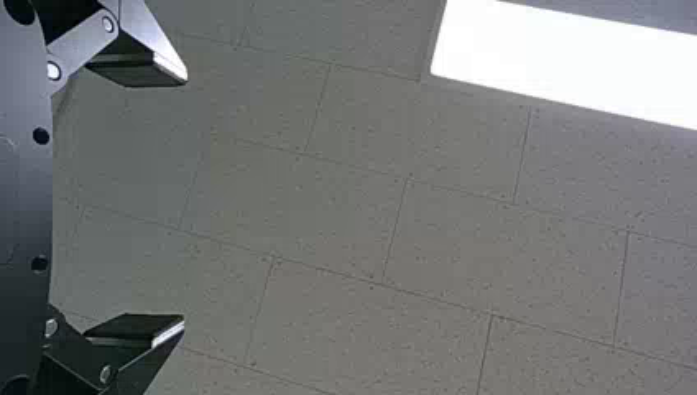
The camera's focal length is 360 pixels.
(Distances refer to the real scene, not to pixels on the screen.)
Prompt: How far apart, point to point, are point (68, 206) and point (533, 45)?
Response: 1439 millimetres.

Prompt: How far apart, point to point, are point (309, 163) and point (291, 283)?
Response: 334 millimetres.

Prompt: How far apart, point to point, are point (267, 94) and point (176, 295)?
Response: 622 millimetres.

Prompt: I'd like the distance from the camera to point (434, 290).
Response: 921 millimetres.

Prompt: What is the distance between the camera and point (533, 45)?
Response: 1026 millimetres.

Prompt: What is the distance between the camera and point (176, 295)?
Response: 960 millimetres.

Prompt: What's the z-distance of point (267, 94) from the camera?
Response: 1054 millimetres.

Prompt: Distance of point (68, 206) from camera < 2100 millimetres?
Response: Yes.

